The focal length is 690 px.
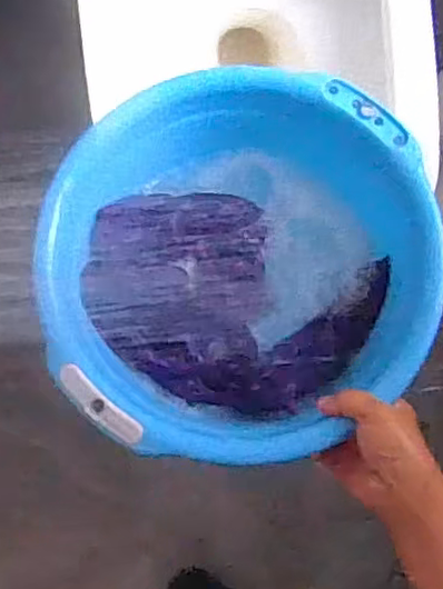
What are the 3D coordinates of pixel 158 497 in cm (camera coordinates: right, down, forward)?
(-10.0, 32.3, 109.3)

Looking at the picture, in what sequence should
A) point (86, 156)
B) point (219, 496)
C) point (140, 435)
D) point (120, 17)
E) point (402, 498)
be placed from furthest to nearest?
1. point (219, 496)
2. point (120, 17)
3. point (86, 156)
4. point (140, 435)
5. point (402, 498)

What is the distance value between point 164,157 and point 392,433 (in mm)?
317

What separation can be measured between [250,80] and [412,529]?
0.376m

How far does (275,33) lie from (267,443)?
62.3 cm

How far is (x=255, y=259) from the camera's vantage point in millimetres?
647

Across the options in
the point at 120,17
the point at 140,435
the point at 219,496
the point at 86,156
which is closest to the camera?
the point at 140,435

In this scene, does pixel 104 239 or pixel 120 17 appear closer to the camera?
pixel 104 239

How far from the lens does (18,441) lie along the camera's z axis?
108.7cm

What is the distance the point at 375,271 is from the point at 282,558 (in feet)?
2.160

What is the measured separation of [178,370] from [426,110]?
1.362ft

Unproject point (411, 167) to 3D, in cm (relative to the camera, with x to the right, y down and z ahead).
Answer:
(15.2, -10.2, 55.9)

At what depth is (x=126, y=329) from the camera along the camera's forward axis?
0.625m

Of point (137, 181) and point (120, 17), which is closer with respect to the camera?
point (137, 181)

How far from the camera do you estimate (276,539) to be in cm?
112.1

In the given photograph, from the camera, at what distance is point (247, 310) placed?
0.644 m

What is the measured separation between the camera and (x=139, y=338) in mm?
627

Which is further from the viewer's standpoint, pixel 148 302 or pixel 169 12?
pixel 169 12

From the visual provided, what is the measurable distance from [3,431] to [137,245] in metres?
0.586

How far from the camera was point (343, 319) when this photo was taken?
63.3 cm

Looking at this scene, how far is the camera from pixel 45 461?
108.9cm

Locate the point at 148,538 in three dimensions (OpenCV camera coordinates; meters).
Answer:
(-0.115, 0.384, 1.079)

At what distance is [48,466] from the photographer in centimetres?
108.9
